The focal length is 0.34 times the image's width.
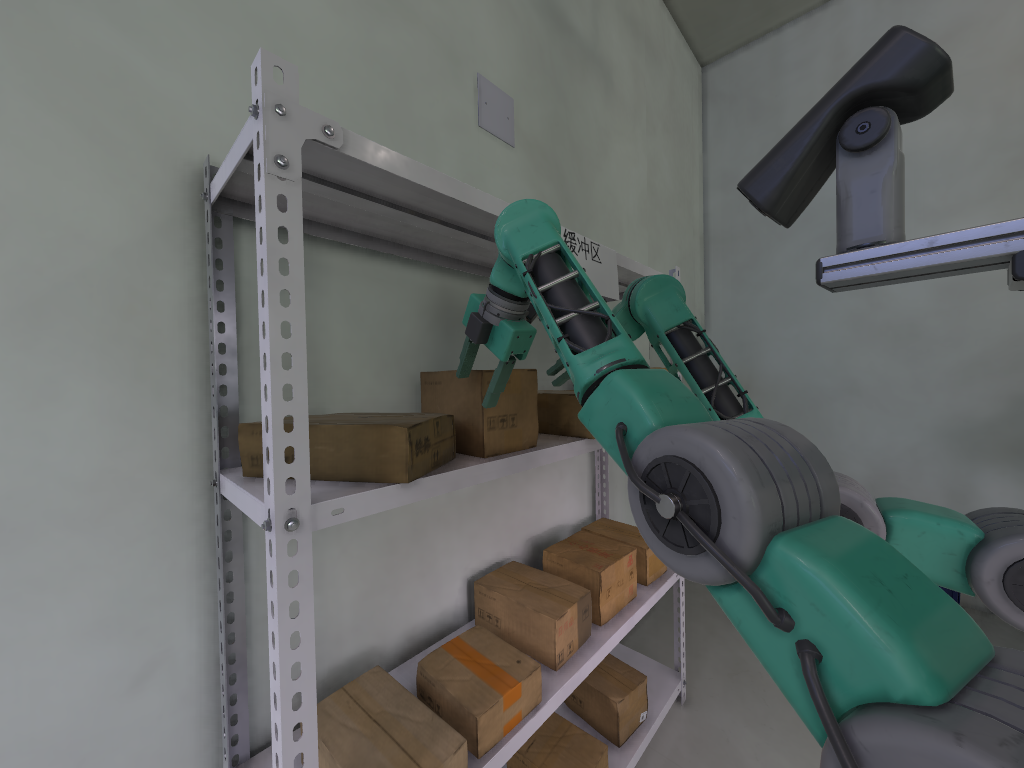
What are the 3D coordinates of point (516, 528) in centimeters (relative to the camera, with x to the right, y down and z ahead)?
(1.4, 43.5, 117.1)

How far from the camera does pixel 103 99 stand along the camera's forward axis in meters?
0.55

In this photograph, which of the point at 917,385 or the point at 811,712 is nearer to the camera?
the point at 811,712

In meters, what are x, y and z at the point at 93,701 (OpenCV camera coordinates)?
(-0.577, 0.438, 0.537)

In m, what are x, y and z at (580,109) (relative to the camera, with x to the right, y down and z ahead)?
(0.253, -1.012, 1.436)

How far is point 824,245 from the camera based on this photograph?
2.06 m

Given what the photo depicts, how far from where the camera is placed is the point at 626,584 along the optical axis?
105.8cm

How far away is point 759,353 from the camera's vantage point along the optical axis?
89.63 inches

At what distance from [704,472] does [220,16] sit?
982mm

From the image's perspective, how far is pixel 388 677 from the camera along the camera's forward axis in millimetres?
712

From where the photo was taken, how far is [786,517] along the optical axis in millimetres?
220

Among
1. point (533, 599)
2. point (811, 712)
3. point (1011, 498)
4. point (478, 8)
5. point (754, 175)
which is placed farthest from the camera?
point (1011, 498)

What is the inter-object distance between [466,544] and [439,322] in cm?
58.3

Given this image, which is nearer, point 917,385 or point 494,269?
point 494,269

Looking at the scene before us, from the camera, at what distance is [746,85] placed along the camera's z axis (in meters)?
2.29

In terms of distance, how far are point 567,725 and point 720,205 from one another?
2.67 meters

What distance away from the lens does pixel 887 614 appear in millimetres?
175

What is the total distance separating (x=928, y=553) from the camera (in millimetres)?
427

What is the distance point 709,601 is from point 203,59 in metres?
2.44

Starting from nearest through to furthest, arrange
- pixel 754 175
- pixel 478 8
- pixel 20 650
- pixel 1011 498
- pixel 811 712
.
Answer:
pixel 811 712 → pixel 754 175 → pixel 20 650 → pixel 478 8 → pixel 1011 498

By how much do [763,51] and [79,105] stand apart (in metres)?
3.05

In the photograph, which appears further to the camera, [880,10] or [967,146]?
[880,10]

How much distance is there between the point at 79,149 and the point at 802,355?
8.917 ft
